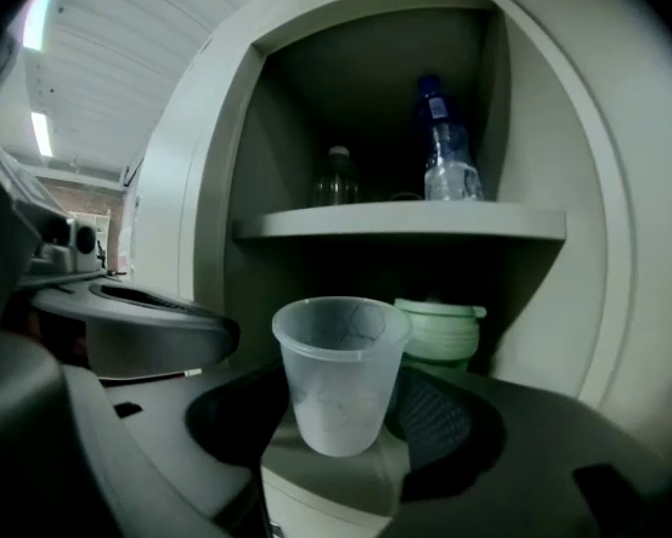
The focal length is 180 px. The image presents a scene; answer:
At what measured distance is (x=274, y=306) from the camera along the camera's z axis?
0.819 ft

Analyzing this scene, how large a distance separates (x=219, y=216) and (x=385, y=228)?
0.136 m

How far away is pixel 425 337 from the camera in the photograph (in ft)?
0.416

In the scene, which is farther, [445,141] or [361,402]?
[445,141]

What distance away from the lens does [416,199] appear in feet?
0.883

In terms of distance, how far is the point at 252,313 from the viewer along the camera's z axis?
0.212 m

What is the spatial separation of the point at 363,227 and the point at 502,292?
177mm

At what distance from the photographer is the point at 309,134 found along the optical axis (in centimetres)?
28.8

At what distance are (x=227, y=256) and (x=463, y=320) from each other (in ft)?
0.748

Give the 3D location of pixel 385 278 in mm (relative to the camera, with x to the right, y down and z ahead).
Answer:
(118, 23, 426)

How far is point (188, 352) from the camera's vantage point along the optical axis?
0.073 metres

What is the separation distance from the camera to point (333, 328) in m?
0.100

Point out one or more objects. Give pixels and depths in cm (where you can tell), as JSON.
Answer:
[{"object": "open locker", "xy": [582, 326]}, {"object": "clear plastic cup", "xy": [342, 352]}, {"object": "shelf", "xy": [401, 222], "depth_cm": 11.6}, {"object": "green tub", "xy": [442, 332], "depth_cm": 12.2}]

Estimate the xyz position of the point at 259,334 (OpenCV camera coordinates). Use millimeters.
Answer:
(-101, 86, 224)

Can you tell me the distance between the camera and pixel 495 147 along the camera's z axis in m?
0.159

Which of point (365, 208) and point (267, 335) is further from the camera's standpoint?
point (267, 335)

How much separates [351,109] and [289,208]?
20.7 cm

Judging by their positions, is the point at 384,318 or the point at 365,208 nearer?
the point at 384,318
